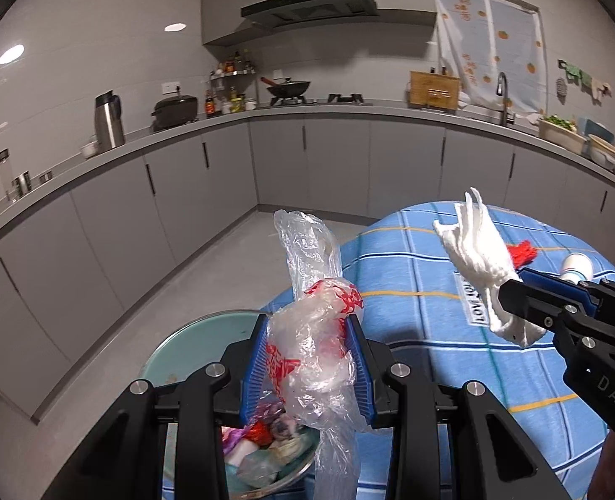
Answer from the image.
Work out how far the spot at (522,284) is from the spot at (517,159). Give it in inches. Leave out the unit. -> 59.5
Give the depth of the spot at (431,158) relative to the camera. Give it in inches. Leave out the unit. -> 50.2
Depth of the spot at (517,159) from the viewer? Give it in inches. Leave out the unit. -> 40.5
